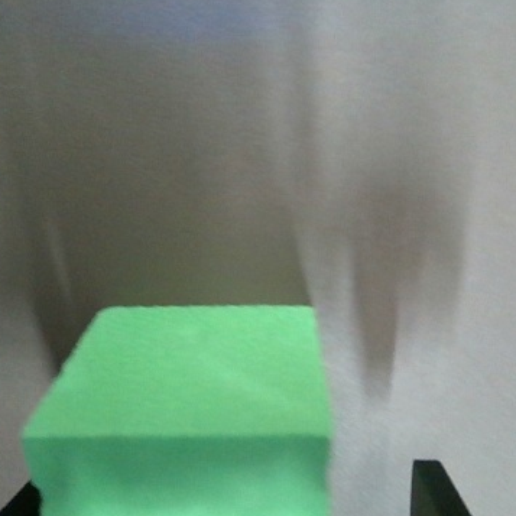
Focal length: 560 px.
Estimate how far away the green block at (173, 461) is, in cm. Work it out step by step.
True size: about 5.7 cm
Edges: (26, 461), (327, 461)
Size in the image = 327 - 26 = 301 px
Distance from the camera = focal length * true size / size in the image = 560 * 5.7 / 301 = 10.6 cm
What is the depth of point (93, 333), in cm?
14.5
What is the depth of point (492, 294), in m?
0.16
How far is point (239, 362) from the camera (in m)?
0.13
